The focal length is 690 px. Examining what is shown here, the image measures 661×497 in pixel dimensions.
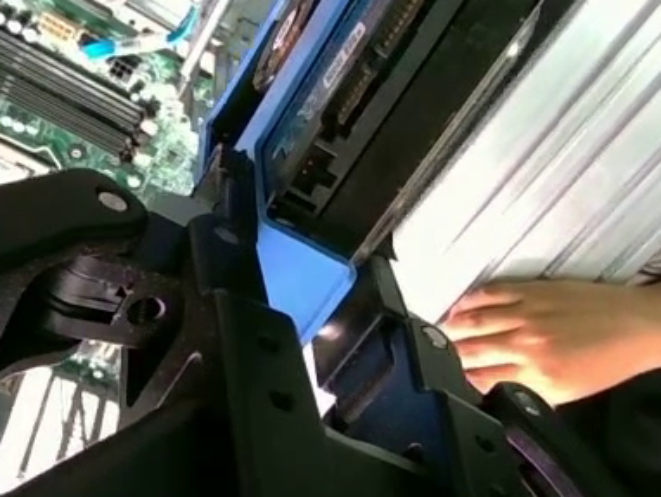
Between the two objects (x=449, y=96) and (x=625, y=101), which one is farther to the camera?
(x=625, y=101)

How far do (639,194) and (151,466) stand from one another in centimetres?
48.5

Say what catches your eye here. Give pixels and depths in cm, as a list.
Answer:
- disk (376,47): 13.2 cm

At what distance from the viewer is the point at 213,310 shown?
92 mm

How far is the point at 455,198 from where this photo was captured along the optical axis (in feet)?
1.575

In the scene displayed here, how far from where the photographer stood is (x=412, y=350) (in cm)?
12.1

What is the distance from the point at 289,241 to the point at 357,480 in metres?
0.063

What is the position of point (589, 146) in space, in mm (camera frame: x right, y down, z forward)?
(169, -67, 472)

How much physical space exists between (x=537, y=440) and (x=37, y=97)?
1.174ft

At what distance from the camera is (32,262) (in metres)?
0.086

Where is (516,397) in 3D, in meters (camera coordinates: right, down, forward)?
(0.033, 0.026, 0.125)

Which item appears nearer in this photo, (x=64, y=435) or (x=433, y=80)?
(x=433, y=80)

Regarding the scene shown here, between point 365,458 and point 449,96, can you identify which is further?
point 449,96

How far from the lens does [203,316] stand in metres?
0.095

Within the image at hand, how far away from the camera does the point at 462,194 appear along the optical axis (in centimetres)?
48.0

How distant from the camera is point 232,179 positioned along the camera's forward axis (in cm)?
14.0

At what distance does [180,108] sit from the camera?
0.405m
